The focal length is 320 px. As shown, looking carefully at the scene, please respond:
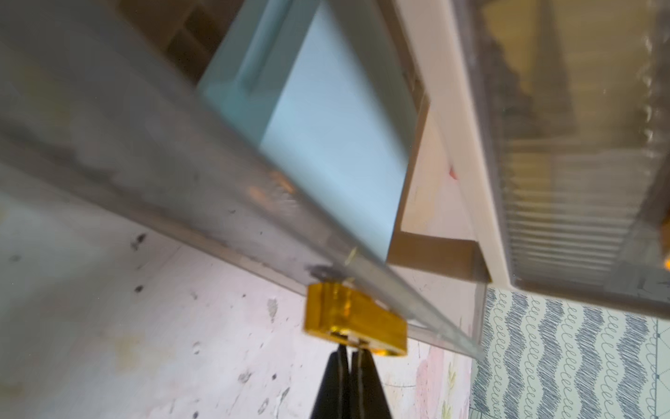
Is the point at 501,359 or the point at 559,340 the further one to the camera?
the point at 501,359

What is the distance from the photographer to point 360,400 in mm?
75

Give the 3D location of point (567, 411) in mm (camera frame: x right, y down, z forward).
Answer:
(406, 326, 549)

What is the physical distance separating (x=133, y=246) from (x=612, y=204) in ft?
0.433

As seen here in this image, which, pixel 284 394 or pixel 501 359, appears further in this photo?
pixel 501 359

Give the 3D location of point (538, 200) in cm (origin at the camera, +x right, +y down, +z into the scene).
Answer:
(5.7, -0.2, 8.6)

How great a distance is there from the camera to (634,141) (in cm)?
6.0

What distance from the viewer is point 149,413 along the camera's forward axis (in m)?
0.106

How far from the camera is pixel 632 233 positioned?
8.5 cm

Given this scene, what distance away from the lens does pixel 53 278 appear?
0.083 metres

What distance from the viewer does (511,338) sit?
60.4cm

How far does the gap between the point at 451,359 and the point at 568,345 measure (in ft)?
0.905

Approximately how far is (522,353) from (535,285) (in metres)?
0.565

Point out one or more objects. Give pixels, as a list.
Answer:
- gold handle (356, 324)
- blue sticky notes (334, 136)
- open bottom drawer (124, 136)

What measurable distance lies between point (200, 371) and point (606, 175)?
0.136m

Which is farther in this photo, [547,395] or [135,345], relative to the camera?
[547,395]

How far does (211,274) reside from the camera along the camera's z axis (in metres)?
0.119

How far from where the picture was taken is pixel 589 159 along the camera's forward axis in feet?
0.221
